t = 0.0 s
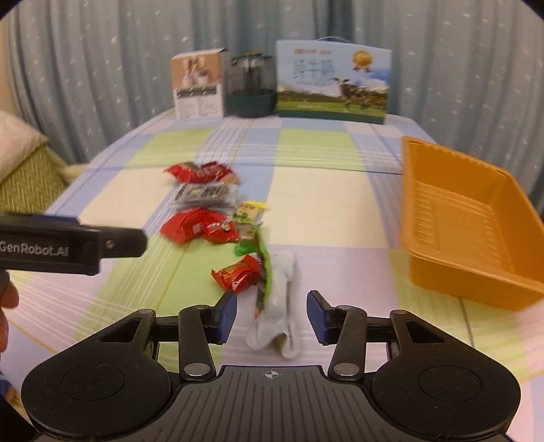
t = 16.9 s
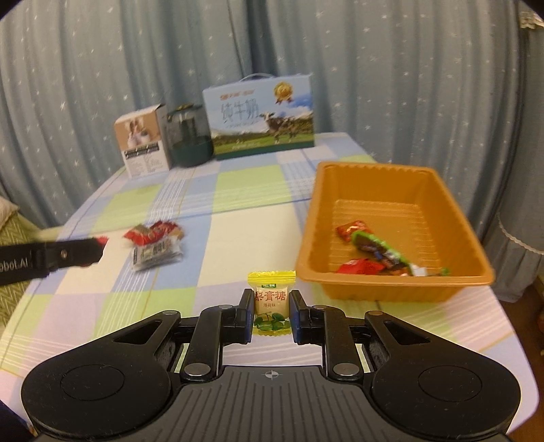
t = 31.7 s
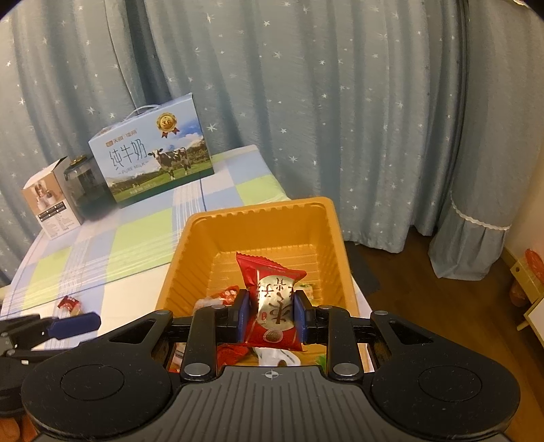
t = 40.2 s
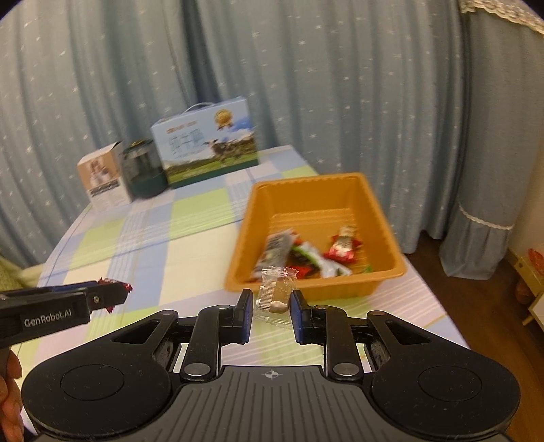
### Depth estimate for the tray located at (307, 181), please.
47.3 cm

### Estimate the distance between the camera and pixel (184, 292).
38.3 cm

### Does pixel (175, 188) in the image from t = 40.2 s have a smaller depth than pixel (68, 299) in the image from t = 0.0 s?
No

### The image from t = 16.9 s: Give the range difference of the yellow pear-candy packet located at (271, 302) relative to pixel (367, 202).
-29.4 cm

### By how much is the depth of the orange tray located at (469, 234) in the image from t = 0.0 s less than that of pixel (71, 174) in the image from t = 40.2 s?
51.2 cm

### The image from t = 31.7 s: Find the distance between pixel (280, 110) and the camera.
75.0 cm

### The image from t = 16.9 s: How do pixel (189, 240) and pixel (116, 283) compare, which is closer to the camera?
Pixel (116, 283)

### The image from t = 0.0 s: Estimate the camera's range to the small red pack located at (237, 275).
21.3 cm

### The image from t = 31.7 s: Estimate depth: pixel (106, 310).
34.0 cm

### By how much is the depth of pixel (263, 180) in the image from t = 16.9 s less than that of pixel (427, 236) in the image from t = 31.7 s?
75.0 cm

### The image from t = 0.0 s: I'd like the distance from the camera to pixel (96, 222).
30.3 cm

